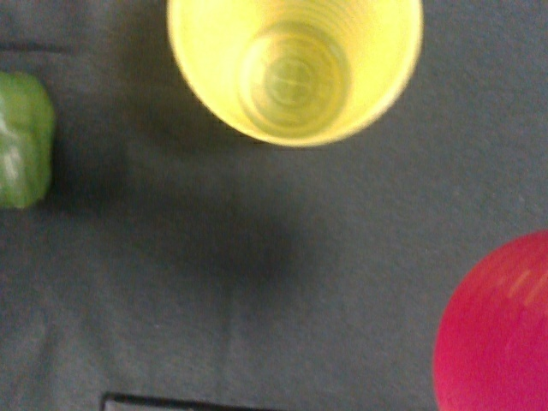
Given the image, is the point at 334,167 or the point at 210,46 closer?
the point at 210,46

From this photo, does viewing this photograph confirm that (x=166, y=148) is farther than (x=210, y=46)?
Yes

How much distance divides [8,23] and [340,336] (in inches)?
8.49

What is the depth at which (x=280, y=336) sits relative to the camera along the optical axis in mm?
246

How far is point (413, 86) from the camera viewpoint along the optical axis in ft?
0.805

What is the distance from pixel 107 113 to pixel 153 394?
0.134m

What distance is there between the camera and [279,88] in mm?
245

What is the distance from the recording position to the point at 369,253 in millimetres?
245

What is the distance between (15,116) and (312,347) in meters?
0.163

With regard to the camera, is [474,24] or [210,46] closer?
[210,46]

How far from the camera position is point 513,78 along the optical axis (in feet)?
0.802

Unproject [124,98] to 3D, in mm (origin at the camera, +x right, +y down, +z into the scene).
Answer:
(-71, -51, 248)

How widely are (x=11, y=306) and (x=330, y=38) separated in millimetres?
194

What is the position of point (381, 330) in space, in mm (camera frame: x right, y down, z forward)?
(50, 59, 245)

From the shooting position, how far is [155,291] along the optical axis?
0.811ft

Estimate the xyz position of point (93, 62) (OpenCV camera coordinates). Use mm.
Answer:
(-86, -68, 248)

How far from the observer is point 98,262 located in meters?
0.248

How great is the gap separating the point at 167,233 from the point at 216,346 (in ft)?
0.191

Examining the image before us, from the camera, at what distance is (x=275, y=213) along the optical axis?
246 millimetres

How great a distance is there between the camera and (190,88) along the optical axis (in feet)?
0.813

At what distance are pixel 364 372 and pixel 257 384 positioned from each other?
0.051 m
